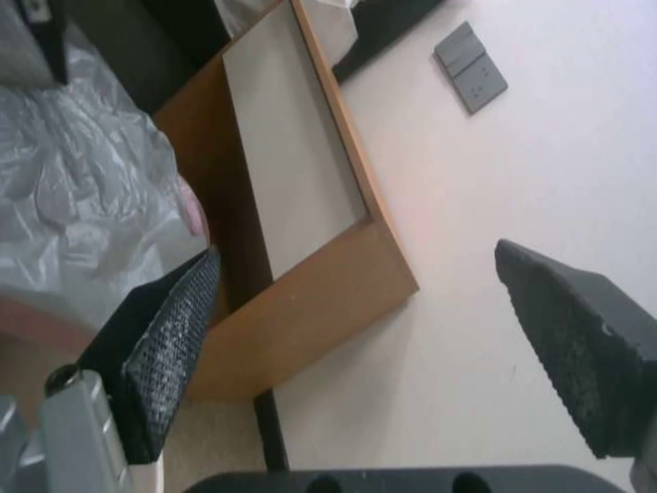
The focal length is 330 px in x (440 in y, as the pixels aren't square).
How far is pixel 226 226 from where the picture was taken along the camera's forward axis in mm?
839

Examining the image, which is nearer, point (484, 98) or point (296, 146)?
point (296, 146)

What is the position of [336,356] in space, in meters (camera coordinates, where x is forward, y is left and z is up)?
(0.735, -0.016, -0.182)

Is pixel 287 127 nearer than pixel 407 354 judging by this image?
Yes

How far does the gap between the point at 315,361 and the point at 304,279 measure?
1.044 feet

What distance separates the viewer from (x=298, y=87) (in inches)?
20.83

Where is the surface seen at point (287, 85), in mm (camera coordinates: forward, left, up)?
(538, 67, 196)

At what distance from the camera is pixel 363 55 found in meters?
0.875

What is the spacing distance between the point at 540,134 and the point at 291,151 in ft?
1.754

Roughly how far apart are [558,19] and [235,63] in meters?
0.700

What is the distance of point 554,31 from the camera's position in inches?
28.58

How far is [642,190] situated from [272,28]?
0.701 m

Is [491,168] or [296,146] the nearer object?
[296,146]

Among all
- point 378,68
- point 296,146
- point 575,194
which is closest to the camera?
point 296,146

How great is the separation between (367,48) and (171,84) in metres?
0.488

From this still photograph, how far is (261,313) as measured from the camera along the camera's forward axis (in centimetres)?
49.4

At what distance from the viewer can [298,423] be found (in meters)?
0.739

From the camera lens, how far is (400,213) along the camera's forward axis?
2.480 feet

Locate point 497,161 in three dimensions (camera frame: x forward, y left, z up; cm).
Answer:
(70.7, -36.1, 13.6)

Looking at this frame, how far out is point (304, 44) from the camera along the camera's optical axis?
54.5 centimetres

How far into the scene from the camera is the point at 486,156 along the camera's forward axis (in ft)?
2.358

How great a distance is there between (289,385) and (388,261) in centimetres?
37.4

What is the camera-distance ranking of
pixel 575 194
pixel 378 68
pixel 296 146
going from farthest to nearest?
1. pixel 378 68
2. pixel 575 194
3. pixel 296 146
